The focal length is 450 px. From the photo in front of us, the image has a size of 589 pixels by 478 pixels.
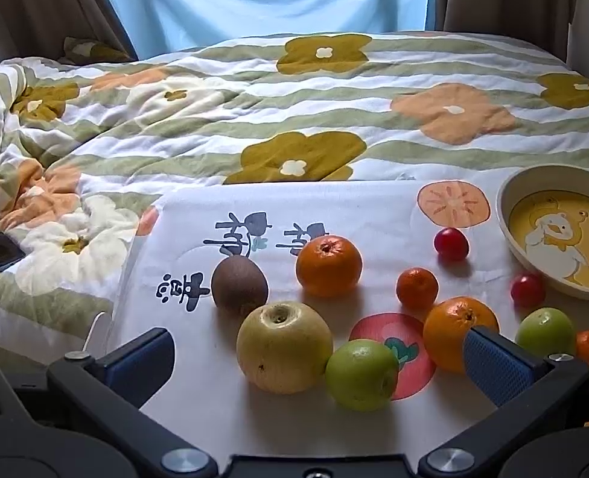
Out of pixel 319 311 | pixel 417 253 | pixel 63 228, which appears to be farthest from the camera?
pixel 63 228

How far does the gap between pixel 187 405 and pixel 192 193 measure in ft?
0.914

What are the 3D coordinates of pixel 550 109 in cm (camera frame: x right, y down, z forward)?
(62.8, -32.0, 95.0)

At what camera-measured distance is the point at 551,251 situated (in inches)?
15.93

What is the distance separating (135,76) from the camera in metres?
1.220

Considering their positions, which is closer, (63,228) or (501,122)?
(63,228)

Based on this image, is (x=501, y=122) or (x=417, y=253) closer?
(x=417, y=253)

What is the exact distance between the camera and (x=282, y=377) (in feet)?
1.018

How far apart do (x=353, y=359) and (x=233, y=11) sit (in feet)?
5.237

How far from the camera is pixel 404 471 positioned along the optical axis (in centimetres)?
6.1

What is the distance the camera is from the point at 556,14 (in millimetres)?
1271

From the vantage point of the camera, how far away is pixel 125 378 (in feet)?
0.373

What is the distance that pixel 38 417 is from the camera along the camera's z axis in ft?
0.287

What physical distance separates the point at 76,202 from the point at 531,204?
863 millimetres

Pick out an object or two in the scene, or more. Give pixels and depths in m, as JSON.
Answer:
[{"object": "printed white tablecloth", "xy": [302, 432], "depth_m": 0.316}, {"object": "small green apple", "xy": [362, 374], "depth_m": 0.300}, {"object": "flowered quilt", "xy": [302, 101], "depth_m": 1.060}, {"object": "yellow-green pear", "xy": [284, 347], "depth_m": 0.309}]

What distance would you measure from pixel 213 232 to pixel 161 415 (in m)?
0.213

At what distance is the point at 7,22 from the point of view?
4.447ft

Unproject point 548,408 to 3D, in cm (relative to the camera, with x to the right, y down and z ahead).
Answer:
(4.8, 3.3, 7.2)
